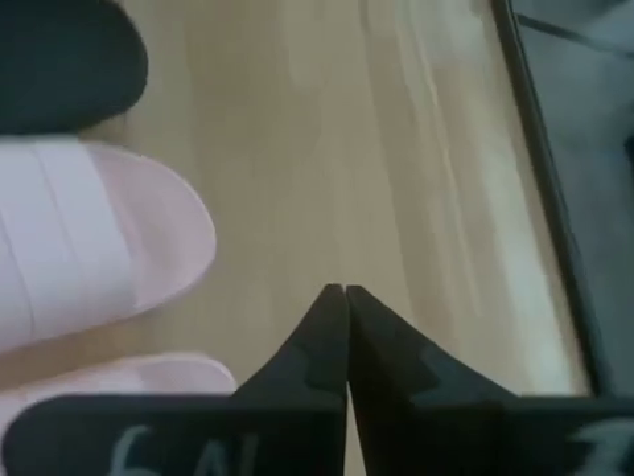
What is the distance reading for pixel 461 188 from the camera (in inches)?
18.87

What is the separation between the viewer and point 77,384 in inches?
8.45

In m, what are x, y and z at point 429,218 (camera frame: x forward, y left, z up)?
(0.443, -0.115, 0.020)

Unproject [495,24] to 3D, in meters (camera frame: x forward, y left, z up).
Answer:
(0.590, -0.245, 0.292)

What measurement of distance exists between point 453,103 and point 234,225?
31.8 cm

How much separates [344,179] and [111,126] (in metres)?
0.198

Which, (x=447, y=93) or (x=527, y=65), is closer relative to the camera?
(x=447, y=93)

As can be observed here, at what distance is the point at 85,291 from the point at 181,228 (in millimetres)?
66

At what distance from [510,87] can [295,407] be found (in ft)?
2.084

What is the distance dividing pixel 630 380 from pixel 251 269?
256.8 cm

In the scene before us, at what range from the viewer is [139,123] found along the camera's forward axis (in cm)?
31.3

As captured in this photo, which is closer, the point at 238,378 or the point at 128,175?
the point at 128,175

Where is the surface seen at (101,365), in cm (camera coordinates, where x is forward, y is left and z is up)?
(26.7, 13.6, -8.0)

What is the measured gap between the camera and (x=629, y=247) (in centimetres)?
248.2

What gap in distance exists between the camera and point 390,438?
73 mm

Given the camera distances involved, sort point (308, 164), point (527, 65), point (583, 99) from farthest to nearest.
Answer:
point (583, 99), point (527, 65), point (308, 164)

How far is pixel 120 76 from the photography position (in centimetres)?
23.9

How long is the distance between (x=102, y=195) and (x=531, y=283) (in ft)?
1.541

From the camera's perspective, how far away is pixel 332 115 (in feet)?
1.337

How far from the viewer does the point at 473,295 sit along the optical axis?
17.76 inches

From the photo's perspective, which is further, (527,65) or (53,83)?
(527,65)

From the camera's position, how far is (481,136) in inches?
20.41

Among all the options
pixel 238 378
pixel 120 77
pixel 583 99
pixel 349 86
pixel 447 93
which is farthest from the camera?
pixel 583 99
